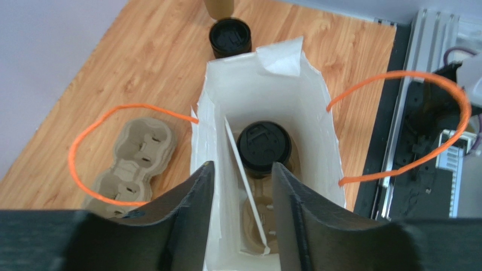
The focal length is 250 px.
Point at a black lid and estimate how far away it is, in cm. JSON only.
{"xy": [263, 143], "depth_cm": 38.4}
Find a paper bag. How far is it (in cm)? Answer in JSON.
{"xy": [265, 86], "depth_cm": 33.1}
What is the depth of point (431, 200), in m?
0.441
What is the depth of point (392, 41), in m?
0.573
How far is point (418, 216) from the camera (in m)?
0.435
